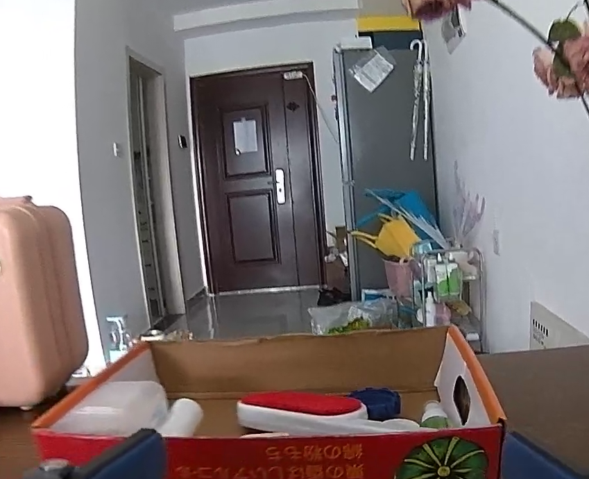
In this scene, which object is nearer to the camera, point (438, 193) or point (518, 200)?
point (518, 200)

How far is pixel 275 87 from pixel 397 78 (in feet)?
6.593

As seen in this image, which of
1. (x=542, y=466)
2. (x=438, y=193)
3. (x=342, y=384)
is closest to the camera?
(x=542, y=466)

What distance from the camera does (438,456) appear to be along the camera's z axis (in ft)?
0.916

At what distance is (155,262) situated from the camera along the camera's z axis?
12.864ft

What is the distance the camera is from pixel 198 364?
533mm

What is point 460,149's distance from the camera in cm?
231.2

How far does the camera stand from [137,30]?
3.619 meters

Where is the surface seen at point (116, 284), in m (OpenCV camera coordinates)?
(-1.128, 0.262, 3.123)

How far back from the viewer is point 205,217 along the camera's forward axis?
16.093 ft

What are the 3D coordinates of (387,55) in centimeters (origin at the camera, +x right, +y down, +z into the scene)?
(53.1, -111.4, 292.4)

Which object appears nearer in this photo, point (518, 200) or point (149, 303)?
point (518, 200)

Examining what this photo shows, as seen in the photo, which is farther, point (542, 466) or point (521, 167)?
point (521, 167)

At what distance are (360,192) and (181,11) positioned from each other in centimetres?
269.8

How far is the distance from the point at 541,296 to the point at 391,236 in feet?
4.305

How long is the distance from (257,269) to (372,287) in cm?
201.6

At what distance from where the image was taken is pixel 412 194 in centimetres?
260.4

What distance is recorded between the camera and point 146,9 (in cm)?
378.0

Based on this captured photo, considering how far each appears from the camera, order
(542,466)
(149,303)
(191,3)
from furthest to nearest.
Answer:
1. (191,3)
2. (149,303)
3. (542,466)

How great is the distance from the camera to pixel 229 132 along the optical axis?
4.815m

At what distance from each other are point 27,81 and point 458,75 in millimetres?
2338

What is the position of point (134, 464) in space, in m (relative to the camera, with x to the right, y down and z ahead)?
(-0.038, 0.051, 0.108)

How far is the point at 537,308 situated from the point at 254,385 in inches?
44.22
